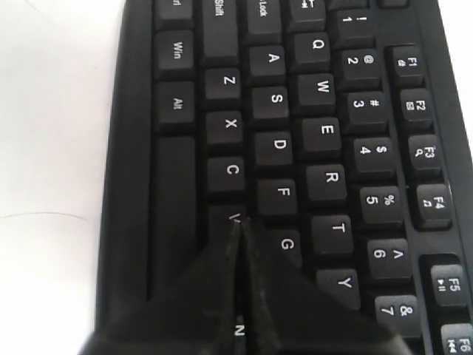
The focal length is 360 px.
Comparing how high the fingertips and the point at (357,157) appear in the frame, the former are lower.
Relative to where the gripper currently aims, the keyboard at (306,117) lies 2.8 cm right and 3.9 cm up.
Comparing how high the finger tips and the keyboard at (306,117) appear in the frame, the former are lower.
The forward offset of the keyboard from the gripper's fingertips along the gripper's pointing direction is 4.4 cm.
